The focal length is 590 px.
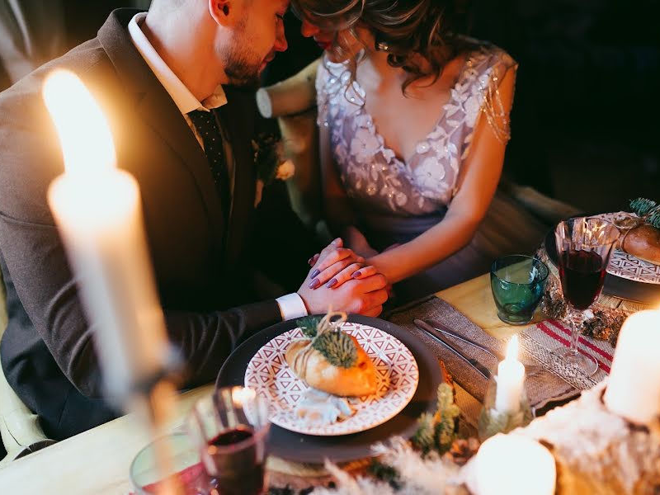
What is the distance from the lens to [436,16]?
6.10ft

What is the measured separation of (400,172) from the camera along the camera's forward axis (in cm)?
210

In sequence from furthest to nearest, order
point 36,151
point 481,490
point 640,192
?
point 640,192 > point 36,151 > point 481,490

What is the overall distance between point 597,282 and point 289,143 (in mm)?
1367

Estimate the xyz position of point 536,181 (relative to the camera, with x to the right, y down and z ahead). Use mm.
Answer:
(1094, -352, 3122)

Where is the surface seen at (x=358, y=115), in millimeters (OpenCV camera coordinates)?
(103, -476, 2147)

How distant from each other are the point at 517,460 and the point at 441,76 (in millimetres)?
1533

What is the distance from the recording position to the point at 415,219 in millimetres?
2191

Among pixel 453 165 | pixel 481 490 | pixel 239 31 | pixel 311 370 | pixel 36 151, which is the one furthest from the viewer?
pixel 453 165

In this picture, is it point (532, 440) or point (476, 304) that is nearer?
point (532, 440)

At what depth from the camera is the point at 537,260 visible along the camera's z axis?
1.37m

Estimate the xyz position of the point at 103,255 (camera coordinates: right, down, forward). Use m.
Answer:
(-0.16, 0.01, 0.41)

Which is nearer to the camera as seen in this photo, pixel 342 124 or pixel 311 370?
pixel 311 370

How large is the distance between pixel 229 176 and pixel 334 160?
570 mm

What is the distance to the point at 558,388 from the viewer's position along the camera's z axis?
1116 mm

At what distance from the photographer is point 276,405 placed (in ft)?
3.43

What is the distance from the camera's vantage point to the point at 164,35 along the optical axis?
5.17 feet

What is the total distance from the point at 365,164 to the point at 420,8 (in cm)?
58

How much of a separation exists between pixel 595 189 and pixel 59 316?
399 cm

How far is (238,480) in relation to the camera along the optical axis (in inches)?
29.3

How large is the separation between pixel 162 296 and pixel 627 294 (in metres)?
1.14

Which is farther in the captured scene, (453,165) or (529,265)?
(453,165)

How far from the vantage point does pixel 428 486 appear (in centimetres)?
84
